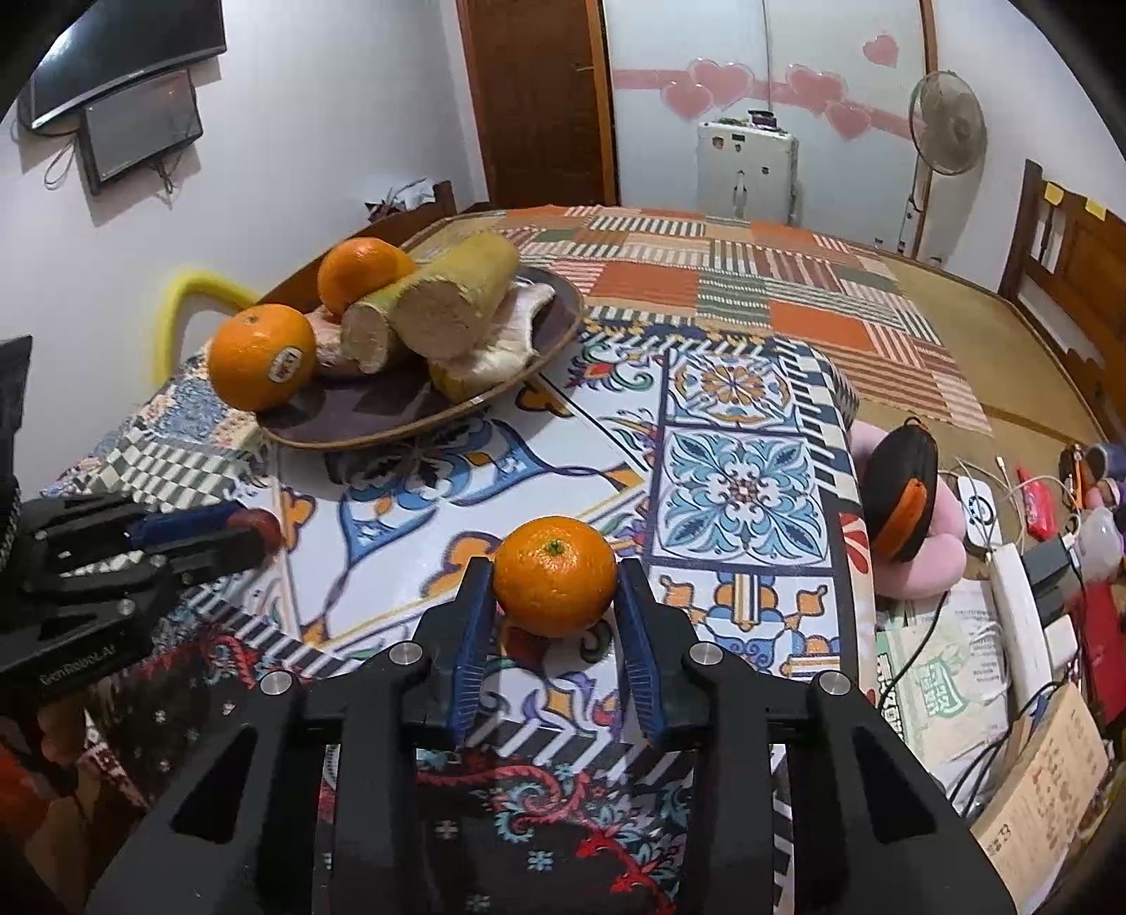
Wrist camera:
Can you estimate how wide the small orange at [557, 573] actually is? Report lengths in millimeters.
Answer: Looks like 32 mm.
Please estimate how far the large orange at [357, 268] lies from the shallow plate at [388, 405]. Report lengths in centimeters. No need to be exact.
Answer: ~7 cm
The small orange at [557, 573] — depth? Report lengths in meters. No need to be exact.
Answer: Roughly 0.11 m.
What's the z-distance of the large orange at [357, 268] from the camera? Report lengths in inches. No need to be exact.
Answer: The large orange at [357, 268] sits about 8 in away.
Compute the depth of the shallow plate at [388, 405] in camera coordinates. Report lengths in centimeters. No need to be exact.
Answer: Approximately 21 cm.
